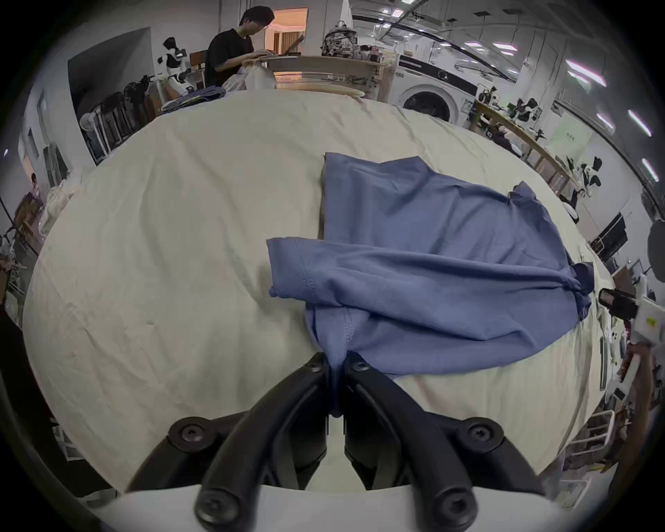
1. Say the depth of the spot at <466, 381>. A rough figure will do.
Looks like 15 centimeters.
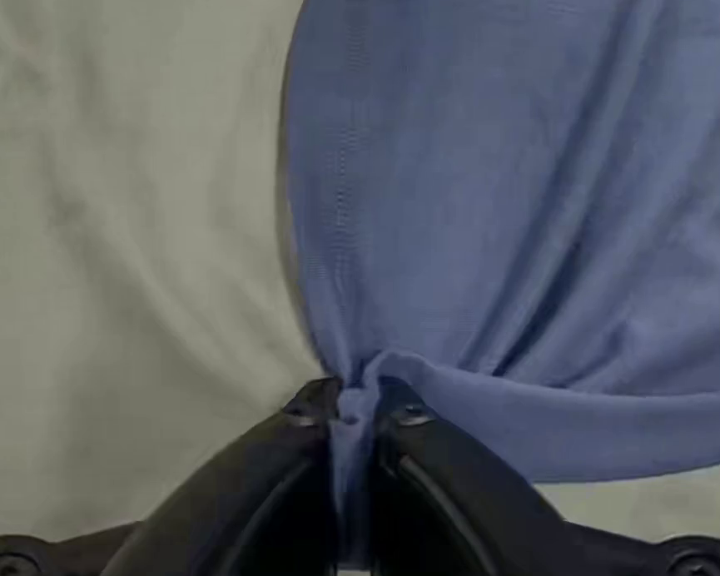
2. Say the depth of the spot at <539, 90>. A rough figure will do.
Looks like 18 centimeters.
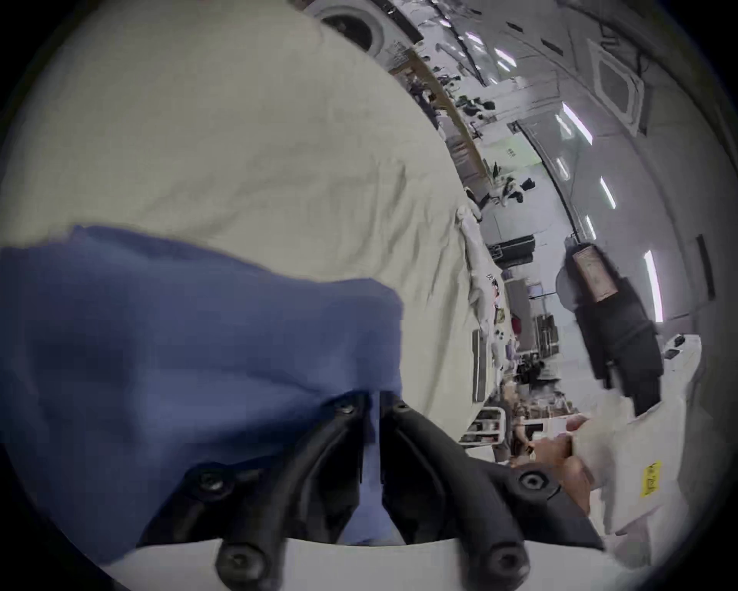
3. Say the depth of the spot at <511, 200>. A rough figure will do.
Looks like 334 centimeters.
